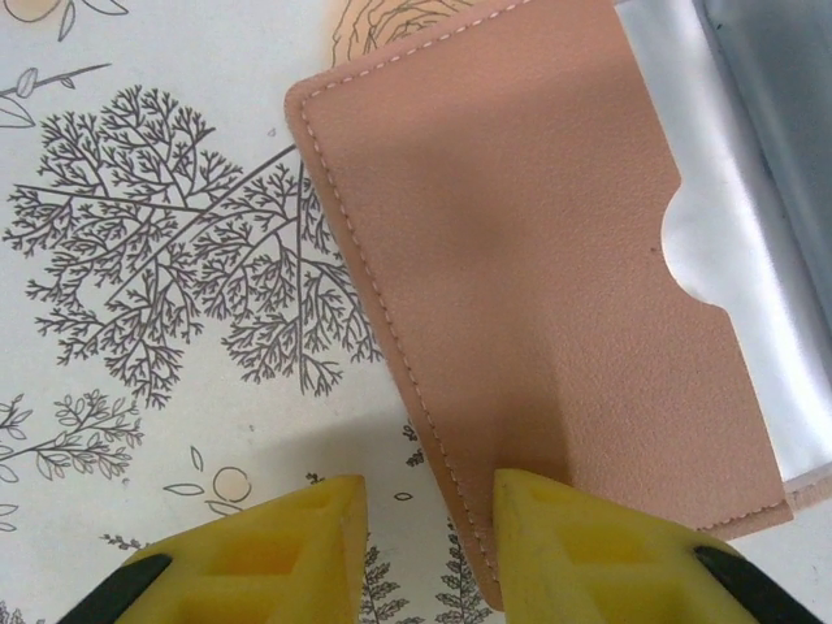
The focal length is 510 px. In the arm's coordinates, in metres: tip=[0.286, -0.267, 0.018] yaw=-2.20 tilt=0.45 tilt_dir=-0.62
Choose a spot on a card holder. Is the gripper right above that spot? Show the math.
Card holder: at (546, 299)
Spot straight below the gripper: (430, 492)
Error right in the picture ≈ 0.022 m
Error up in the picture ≈ 0.037 m
Picture right, in the arm's axes = (cos(yaw), sin(yaw)) = (cos(-2.20), sin(-2.20)) = (-0.589, -0.808)
Picture up, in the arm's axes = (-sin(yaw), cos(yaw)) = (0.808, -0.589)
Move = error right × picture right + error up × picture up = 0.022 × (-0.589, -0.808) + 0.037 × (0.808, -0.589) = (0.017, -0.040) m
Goal = tip + move = (0.286, -0.267) + (0.017, -0.040) = (0.303, -0.307) m
Length of the move = √(0.017² + (-0.040)²) = 0.043 m
Lined up (within 0.02 m)? 0.043 ≥ 0.02, so no
